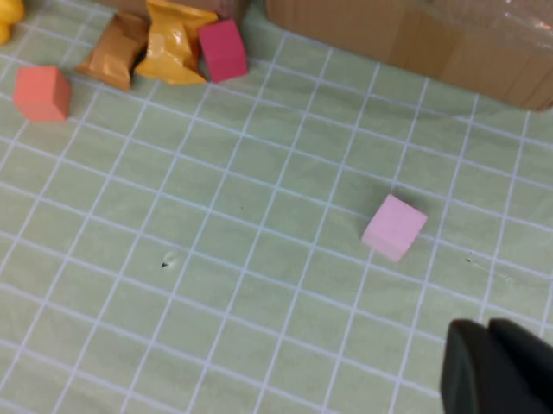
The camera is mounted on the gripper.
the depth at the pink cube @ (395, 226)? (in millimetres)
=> 403 millimetres
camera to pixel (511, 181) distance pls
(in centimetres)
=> 45.1 centimetres
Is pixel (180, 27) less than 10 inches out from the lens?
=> no
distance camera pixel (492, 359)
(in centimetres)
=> 9.6 centimetres
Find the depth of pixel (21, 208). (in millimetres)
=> 446 millimetres
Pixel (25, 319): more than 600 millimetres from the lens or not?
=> no
